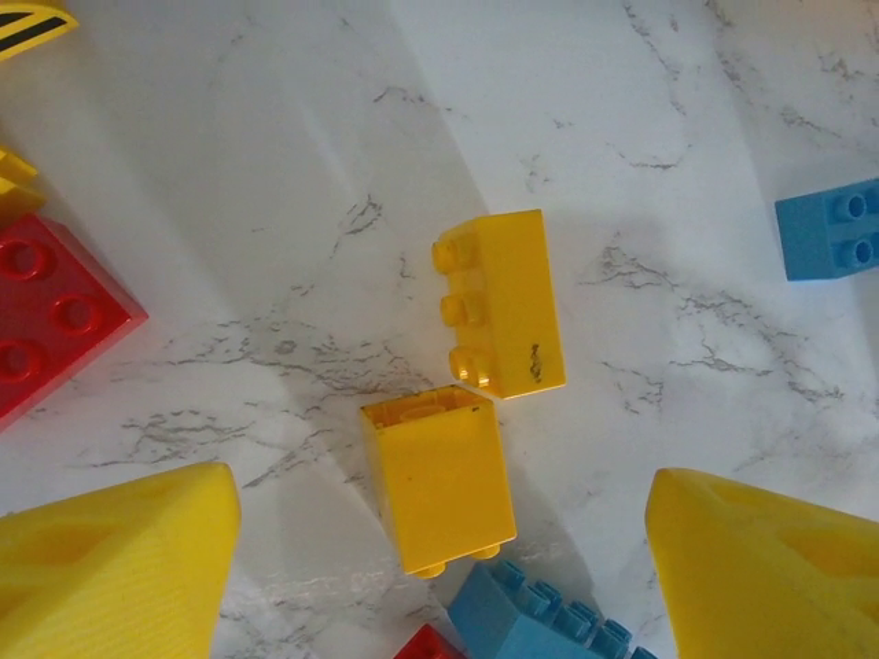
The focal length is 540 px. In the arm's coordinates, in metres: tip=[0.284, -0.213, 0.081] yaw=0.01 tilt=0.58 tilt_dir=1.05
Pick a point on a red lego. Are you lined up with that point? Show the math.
Red lego: at (65, 309)
Where the gripper would land: (392, 443)
Gap right in the picture ≈ -0.074 m
Gap up in the picture ≈ 0.033 m
Picture right, in the arm's axes = (cos(yaw), sin(yaw)) = (cos(0.01), sin(0.01)) = (1.000, 0.010)
Picture up, in the arm's axes = (-sin(yaw), cos(yaw)) = (-0.010, 1.000)
Move = gap right × picture right + gap up × picture up = -0.074 × (1.000, 0.010) + 0.033 × (-0.010, 1.000) = (-0.074, 0.032) m
New position = tip + move = (0.284, -0.213) + (-0.074, 0.032) = (0.210, -0.181) m
Distance to move = √((-0.074)² + 0.032²) = 0.081 m
Lined up (within 0.02 m)? 0.081 ≥ 0.02, so no
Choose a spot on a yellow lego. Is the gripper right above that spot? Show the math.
Yellow lego: at (434, 452)
Where the gripper would land: (392, 443)
Gap right in the picture ≈ 0.011 m
Gap up in the picture ≈ -0.003 m
Picture right, in the arm's axes = (cos(yaw), sin(yaw)) = (cos(0.01), sin(0.01)) = (1.000, 0.010)
Picture up, in the arm's axes = (-sin(yaw), cos(yaw)) = (-0.010, 1.000)
Move = gap right × picture right + gap up × picture up = 0.011 × (1.000, 0.010) + (-0.003) × (-0.010, 1.000) = (0.011, -0.003) m
New position = tip + move = (0.284, -0.213) + (0.011, -0.003) = (0.295, -0.216) m
Distance to move = √(0.011² + (-0.003)²) = 0.011 m
Lined up (within 0.02 m)? 0.011 < 0.02, so yes
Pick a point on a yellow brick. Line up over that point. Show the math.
Yellow brick: at (499, 305)
Where the gripper would land: (392, 443)
Gap right in the picture ≈ 0.028 m
Gap up in the picture ≈ 0.035 m
Picture right, in the arm's axes = (cos(yaw), sin(yaw)) = (cos(0.01), sin(0.01)) = (1.000, 0.010)
Picture up, in the arm's axes = (-sin(yaw), cos(yaw)) = (-0.010, 1.000)
Move = gap right × picture right + gap up × picture up = 0.028 × (1.000, 0.010) + 0.035 × (-0.010, 1.000) = (0.028, 0.035) m
New position = tip + move = (0.284, -0.213) + (0.028, 0.035) = (0.312, -0.178) m
Distance to move = √(0.028² + 0.035²) = 0.045 m
Lined up before moving (within 0.02 m)? 0.045 ≥ 0.02, so no
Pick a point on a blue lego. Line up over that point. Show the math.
Blue lego: at (828, 227)
Where the gripper would land: (392, 443)
Gap right in the picture ≈ 0.159 m
Gap up in the picture ≈ 0.063 m
Picture right, in the arm's axes = (cos(yaw), sin(yaw)) = (cos(0.01), sin(0.01)) = (1.000, 0.010)
Picture up, in the arm's axes = (-sin(yaw), cos(yaw)) = (-0.010, 1.000)
Move = gap right × picture right + gap up × picture up = 0.159 × (1.000, 0.010) + 0.063 × (-0.010, 1.000) = (0.158, 0.065) m
New position = tip + move = (0.284, -0.213) + (0.158, 0.065) = (0.442, -0.148) m
Distance to move = √(0.158² + 0.065²) = 0.171 m
Lined up before moving (within 0.02 m)? 0.171 ≥ 0.02, so no
